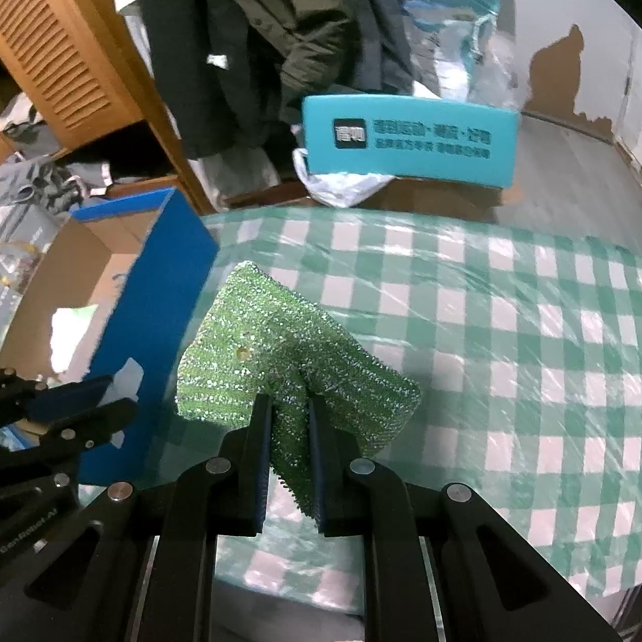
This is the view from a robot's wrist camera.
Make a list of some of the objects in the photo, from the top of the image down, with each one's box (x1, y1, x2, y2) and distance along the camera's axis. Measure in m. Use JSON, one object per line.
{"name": "blue cardboard box", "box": [303, 94, 520, 188], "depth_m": 0.406}
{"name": "white plastic bag", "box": [293, 149, 394, 208], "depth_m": 0.480}

